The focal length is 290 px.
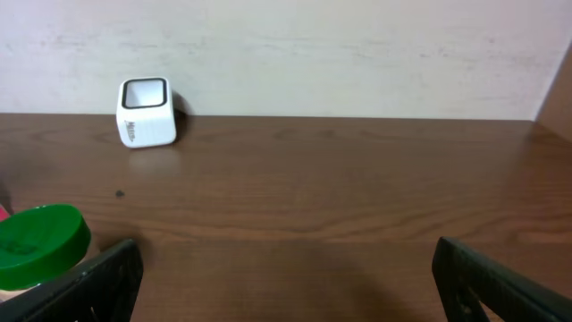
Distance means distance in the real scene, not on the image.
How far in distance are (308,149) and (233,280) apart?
27.0 centimetres

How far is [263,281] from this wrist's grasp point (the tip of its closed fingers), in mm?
195

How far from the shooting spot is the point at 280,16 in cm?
51.8

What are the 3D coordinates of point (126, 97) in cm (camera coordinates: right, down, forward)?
(-26.6, -10.7, 48.9)

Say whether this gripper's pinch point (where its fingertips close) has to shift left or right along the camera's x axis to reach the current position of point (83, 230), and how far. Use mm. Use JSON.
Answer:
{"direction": "left", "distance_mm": 153}

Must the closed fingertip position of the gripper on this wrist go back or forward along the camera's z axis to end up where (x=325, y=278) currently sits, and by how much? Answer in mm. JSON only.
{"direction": "forward", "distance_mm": 181}

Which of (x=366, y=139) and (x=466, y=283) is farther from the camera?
(x=366, y=139)

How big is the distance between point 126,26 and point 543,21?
29.83 inches

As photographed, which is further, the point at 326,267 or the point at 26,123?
the point at 26,123

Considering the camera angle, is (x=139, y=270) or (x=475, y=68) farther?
(x=475, y=68)

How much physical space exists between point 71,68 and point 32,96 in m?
0.12

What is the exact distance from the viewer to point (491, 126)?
58.7 cm

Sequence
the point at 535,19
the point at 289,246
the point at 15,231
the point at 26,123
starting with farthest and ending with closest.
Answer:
the point at 26,123
the point at 535,19
the point at 289,246
the point at 15,231

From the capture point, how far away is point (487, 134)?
0.55 meters

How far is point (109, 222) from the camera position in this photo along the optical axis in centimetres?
33.6

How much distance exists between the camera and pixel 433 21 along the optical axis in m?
0.52

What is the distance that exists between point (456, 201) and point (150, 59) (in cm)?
57.1

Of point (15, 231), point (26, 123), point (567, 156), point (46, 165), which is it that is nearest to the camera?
point (15, 231)

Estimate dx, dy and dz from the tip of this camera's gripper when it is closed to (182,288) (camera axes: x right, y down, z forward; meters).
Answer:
(-0.092, 0.083, 0.170)

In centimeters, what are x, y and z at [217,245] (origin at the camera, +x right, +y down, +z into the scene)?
(-7.0, 9.1, 30.9)

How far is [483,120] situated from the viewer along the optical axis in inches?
24.20

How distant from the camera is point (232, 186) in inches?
15.75

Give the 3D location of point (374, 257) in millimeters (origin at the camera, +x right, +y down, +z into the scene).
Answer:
(94, 101, 299)

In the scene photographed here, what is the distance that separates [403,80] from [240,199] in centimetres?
41.2

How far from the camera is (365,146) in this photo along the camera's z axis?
0.51m

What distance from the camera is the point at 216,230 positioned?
0.33 meters

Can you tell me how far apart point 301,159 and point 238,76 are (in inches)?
9.03
